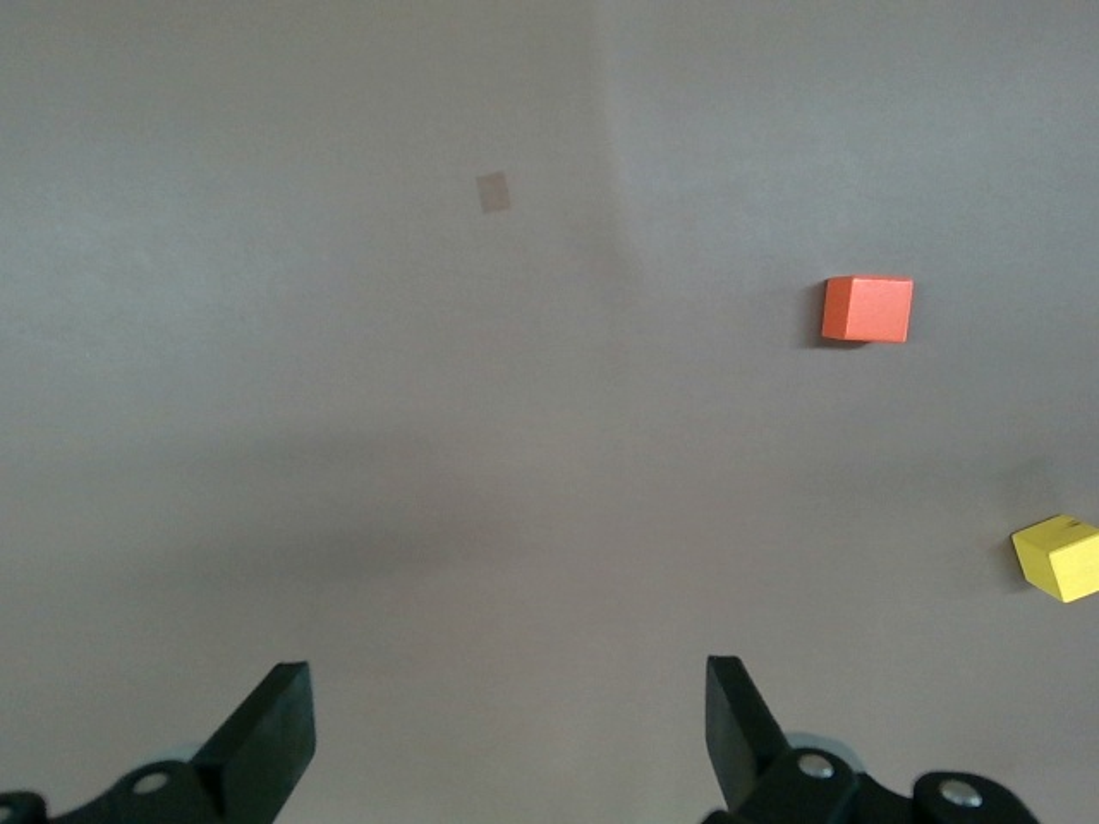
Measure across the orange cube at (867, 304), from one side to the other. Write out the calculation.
Actual span ≈ 5.1 cm
Edges: (867, 275), (867, 342)
Span in pixels = 342 − 275 = 67 px
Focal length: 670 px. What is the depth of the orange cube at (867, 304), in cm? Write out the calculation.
Depth = focal length × actual span / span in pixels = 670 × 5.1 / 67 = 51.0 cm
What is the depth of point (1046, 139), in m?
0.53
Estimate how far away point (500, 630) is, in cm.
60.5
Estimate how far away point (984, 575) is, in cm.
59.7
